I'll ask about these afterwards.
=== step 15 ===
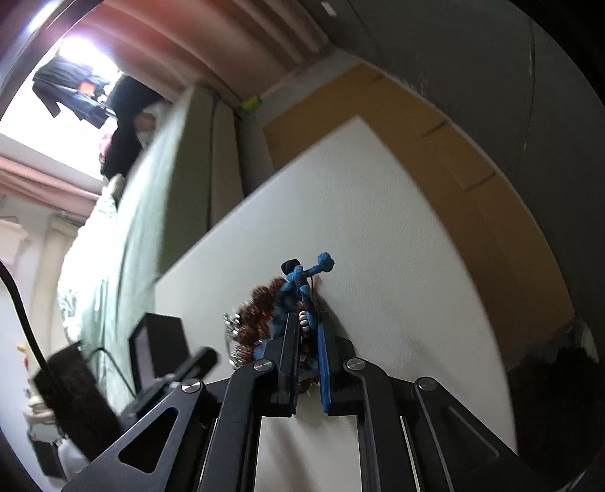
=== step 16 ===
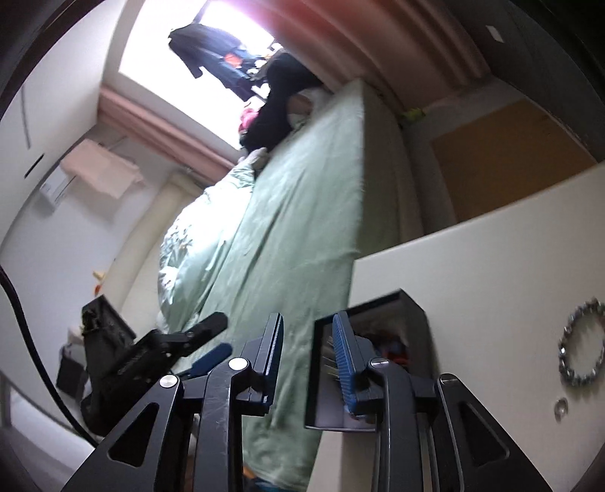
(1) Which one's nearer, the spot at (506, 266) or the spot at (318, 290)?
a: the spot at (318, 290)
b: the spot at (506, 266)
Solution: b
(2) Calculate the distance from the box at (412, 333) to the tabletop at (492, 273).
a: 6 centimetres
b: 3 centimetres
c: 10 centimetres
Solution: c
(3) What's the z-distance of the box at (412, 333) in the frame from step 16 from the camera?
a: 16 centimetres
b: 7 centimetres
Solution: a
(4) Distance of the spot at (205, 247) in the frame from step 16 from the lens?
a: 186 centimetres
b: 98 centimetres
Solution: b
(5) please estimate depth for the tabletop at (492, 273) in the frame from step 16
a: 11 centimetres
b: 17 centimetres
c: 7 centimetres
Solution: b
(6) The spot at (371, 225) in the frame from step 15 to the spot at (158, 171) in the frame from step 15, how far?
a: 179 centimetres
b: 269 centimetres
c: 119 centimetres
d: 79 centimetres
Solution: d
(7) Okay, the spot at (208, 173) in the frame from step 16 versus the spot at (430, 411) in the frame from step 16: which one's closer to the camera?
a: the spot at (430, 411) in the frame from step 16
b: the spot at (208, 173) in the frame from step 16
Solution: a
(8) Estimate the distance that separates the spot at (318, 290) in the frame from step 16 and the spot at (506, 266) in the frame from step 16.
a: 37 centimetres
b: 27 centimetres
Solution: b
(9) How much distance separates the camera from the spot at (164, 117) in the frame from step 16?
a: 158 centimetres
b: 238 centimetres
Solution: a
